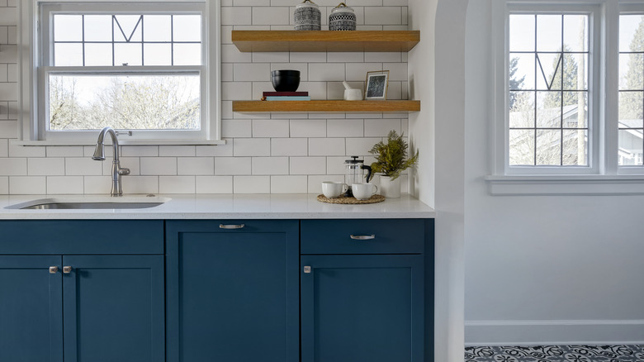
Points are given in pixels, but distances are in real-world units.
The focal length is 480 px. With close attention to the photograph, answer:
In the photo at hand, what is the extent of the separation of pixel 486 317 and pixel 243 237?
1.80m

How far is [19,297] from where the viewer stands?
7.24ft

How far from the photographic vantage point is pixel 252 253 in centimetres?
222

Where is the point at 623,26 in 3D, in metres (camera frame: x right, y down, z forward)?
(1.97, -1.01, 3.11)

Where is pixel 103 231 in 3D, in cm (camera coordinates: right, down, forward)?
(-101, 23, 220)

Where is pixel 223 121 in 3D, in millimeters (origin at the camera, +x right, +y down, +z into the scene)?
(-596, -356, 2879)

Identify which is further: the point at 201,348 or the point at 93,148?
the point at 93,148

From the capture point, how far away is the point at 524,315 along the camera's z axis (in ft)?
10.2

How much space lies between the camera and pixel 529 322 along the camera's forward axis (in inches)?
122

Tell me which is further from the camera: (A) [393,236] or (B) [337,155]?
(B) [337,155]

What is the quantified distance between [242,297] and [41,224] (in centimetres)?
98

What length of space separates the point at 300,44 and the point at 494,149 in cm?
137

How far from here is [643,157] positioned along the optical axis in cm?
314

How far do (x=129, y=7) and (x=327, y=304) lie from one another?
2.13 meters

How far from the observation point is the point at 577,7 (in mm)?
3045

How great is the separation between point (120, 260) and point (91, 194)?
0.88m

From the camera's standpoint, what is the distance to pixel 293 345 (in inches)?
88.3

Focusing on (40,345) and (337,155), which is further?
(337,155)

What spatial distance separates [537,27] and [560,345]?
6.72ft

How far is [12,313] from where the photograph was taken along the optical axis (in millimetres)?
2211

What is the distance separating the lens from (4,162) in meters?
2.87
